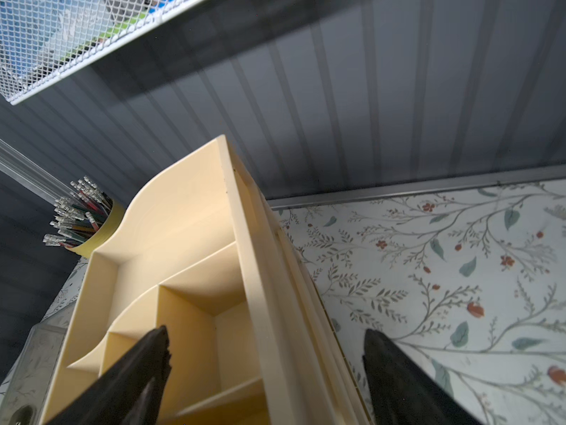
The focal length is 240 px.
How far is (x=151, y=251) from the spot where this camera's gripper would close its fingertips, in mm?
165

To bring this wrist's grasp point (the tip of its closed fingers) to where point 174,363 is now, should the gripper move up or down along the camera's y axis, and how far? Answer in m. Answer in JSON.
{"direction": "down", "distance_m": 0.032}

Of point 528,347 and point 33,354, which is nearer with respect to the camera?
point 528,347

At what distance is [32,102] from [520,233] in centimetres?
81.8

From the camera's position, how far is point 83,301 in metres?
0.19

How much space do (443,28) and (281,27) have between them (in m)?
0.18

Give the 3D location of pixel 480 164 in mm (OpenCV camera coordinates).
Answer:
(307, -70, 390)

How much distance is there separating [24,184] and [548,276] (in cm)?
101.9

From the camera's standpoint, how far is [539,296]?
28.0cm

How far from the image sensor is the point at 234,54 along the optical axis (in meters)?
0.32

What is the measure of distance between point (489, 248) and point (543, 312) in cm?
7.5

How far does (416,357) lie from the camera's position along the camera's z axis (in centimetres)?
28.5

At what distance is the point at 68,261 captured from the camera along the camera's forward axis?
65.1 cm

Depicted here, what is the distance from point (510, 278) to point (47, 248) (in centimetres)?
96.2

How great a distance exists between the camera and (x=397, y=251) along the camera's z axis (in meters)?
0.35

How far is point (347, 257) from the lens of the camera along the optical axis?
1.231 feet

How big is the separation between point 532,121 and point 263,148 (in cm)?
38.5

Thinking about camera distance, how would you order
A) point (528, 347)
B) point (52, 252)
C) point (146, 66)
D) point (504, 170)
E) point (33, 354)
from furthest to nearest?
1. point (52, 252)
2. point (33, 354)
3. point (504, 170)
4. point (146, 66)
5. point (528, 347)

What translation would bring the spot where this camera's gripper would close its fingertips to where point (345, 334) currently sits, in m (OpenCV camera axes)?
(0.087, 0.100, 0.225)

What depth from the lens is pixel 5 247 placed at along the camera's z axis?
1.764 ft

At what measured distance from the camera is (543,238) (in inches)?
12.07

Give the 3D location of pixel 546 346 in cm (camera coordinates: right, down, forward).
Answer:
(26.4, 12.6, 25.9)

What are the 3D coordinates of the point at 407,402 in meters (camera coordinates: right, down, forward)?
(0.033, 0.047, 0.066)

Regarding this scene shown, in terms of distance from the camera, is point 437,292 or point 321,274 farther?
point 321,274

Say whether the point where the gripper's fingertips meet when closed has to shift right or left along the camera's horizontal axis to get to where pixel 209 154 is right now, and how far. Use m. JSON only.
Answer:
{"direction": "left", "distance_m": 0.049}

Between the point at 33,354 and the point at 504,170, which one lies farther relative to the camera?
the point at 33,354

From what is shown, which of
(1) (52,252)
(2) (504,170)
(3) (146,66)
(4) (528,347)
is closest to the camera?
(4) (528,347)
